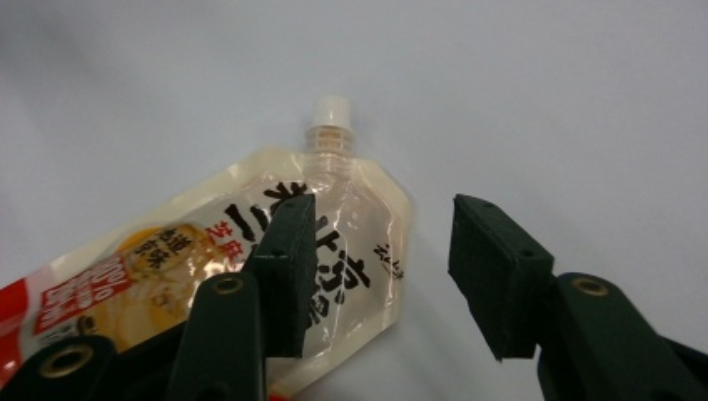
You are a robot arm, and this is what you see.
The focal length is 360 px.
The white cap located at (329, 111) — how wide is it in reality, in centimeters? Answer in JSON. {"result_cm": 1.6}
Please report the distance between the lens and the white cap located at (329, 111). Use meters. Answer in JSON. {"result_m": 0.162}
